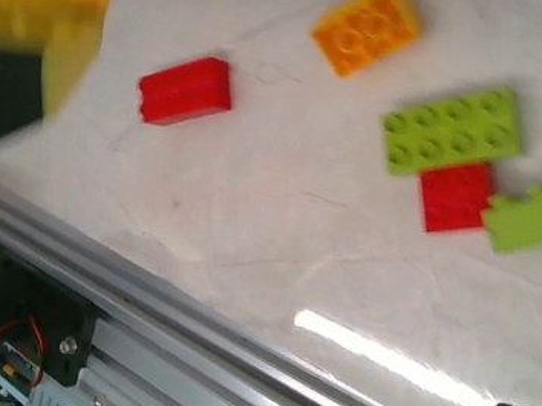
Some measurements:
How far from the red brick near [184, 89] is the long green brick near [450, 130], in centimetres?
approx. 17.6 cm

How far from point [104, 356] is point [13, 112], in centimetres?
approx. 28.5 cm

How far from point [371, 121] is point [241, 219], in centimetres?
approx. 10.4 cm

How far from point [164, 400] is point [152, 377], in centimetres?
approx. 1.9 cm

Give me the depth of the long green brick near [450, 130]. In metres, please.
approx. 0.286 m

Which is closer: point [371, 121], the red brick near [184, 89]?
point [371, 121]

